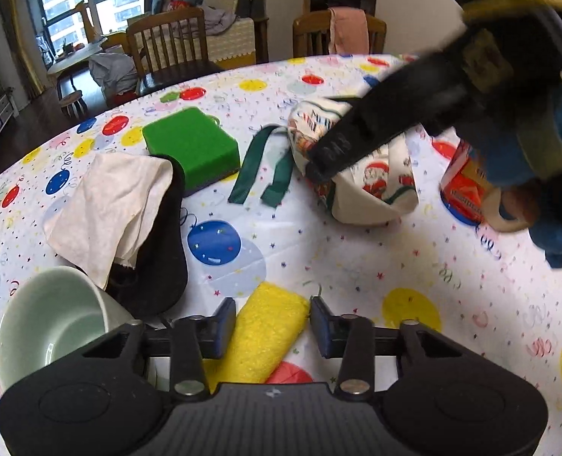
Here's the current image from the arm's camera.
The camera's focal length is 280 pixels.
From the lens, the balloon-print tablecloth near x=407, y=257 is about 20.1 cm away.
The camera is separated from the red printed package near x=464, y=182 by 21.0 cm.
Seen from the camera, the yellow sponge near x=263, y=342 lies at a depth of 14.5 cm.
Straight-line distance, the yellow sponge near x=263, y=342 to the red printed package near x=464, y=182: 21.1 cm.
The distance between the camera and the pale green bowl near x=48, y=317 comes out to 12.1 cm.
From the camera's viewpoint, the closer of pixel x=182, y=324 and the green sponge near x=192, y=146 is pixel x=182, y=324.
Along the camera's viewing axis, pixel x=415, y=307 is 17.6 cm out.
